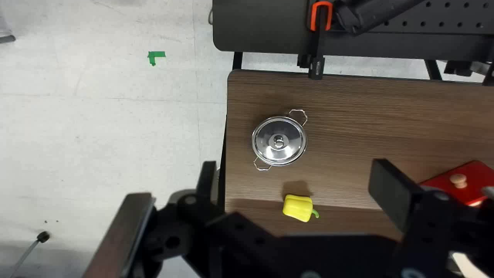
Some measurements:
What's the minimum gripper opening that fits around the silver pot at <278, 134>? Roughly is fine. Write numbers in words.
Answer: One hundred one millimetres.
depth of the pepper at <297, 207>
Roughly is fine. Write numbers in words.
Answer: Five hundred ninety-seven millimetres.
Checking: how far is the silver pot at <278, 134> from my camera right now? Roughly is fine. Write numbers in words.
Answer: Five hundred sixteen millimetres.
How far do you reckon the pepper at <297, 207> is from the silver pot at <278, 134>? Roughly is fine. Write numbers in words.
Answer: One hundred seventy-nine millimetres.
